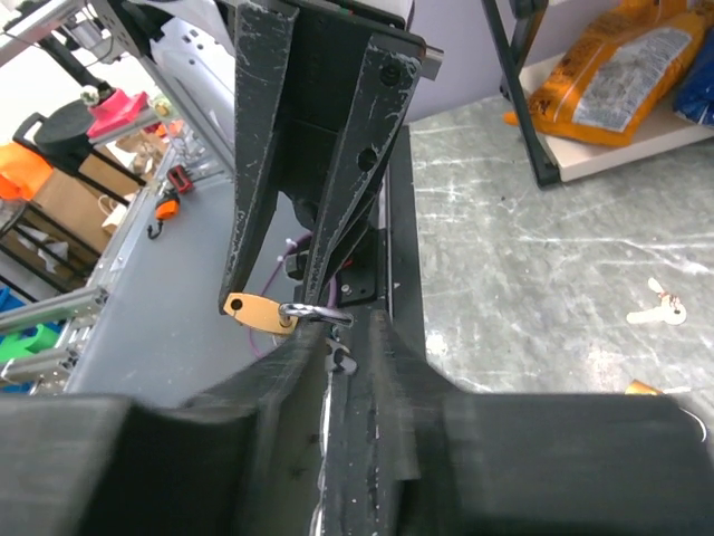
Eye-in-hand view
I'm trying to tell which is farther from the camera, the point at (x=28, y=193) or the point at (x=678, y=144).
the point at (x=28, y=193)
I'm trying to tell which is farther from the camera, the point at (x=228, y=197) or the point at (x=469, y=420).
the point at (x=228, y=197)
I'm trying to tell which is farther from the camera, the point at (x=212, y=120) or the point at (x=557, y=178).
the point at (x=212, y=120)
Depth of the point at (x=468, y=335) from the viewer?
45.1 centimeters
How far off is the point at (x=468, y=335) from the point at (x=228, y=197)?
54.6 centimeters
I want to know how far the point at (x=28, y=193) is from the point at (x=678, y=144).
237.7 centimeters
